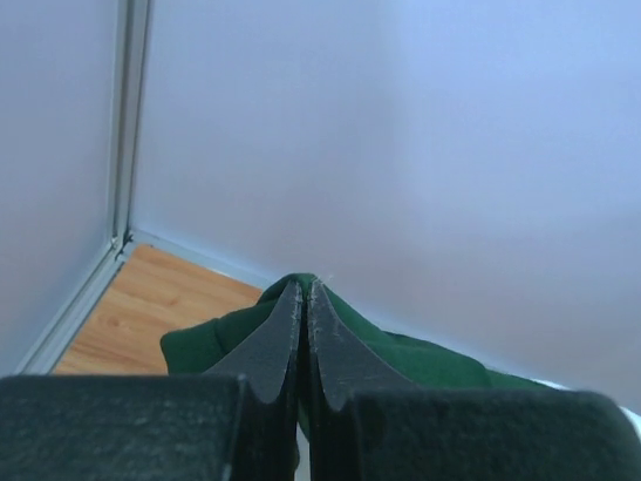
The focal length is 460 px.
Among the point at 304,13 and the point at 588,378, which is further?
the point at 588,378

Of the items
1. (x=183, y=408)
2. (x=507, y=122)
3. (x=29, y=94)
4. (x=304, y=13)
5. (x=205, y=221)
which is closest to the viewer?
(x=183, y=408)

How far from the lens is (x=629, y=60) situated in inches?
19.08

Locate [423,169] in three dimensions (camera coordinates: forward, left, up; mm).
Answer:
(611, -137, 94)

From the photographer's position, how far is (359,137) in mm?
597

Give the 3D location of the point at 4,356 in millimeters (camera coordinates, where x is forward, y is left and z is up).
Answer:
(544, 387, -141)

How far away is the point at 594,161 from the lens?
1.852 ft

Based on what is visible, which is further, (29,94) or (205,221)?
(205,221)

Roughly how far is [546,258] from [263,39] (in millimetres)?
499

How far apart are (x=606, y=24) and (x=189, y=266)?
0.65m

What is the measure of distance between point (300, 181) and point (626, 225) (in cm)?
44.5

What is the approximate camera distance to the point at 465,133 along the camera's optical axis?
22.36 inches

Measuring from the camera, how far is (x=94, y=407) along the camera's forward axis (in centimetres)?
3.2

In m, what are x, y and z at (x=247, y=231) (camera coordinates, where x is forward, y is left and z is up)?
(0.738, 0.118, 0.014)

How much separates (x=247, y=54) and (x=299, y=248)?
1.026ft

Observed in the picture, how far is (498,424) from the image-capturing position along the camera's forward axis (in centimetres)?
3.2

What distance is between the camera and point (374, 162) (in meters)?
0.62

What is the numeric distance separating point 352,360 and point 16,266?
0.54 metres

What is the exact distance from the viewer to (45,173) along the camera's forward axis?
484 mm

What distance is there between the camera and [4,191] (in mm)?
422

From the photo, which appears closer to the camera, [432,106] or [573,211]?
[432,106]

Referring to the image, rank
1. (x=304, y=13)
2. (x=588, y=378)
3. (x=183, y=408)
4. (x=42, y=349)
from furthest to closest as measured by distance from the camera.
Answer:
(x=588, y=378) → (x=42, y=349) → (x=304, y=13) → (x=183, y=408)

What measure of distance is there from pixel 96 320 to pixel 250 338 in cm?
63.0
